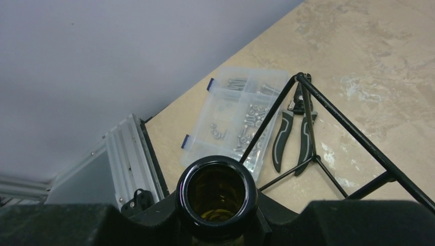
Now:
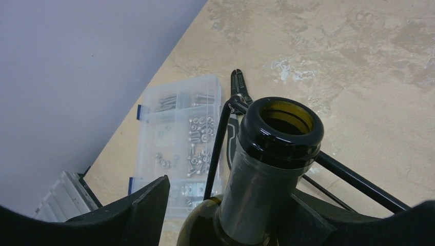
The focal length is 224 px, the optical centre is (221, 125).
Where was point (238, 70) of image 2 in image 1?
[308, 75]
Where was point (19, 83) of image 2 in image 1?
[130, 32]
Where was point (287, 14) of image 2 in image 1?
[374, 37]
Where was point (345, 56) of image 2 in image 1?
[420, 92]
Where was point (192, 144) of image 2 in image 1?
[246, 126]
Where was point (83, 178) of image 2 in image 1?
[145, 124]
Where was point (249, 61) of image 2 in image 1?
[321, 70]
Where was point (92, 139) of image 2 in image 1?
[161, 95]
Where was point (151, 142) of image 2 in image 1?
[212, 112]
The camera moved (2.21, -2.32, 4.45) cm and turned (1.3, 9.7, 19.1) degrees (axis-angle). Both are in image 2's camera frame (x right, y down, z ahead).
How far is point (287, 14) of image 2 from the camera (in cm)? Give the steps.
Match in image 1: (374, 37)
Lens distortion: small
Corrected for the turn = (374, 37) rotated by (-1.3, -9.7, -19.1) degrees = (291, 14)
Disparity in x = 291 - 287 = 4 px, too small to triangulate
Depth: about 36.1 cm
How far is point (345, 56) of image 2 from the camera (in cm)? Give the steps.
Match in image 1: (420, 92)
Lens distortion: small
Corrected for the turn = (420, 92) rotated by (-1.3, -9.7, -19.1) degrees = (343, 51)
Disparity in y = 51 - 56 = -5 px, too small to triangulate
Depth: about 30.6 cm
